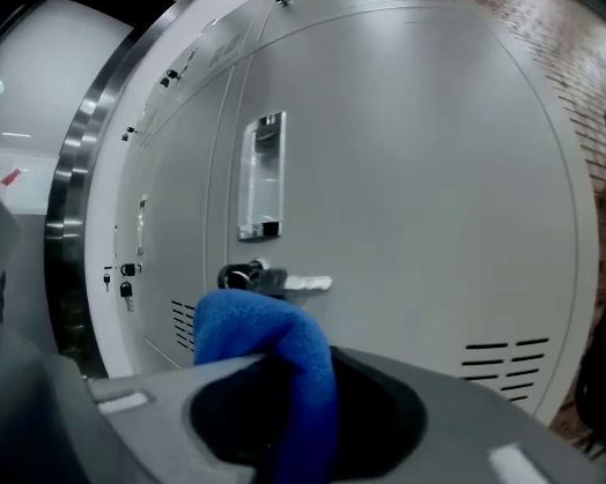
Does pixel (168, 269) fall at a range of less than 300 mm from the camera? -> yes
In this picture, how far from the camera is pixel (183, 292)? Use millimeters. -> 178 mm
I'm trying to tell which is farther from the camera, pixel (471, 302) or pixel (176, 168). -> pixel (176, 168)
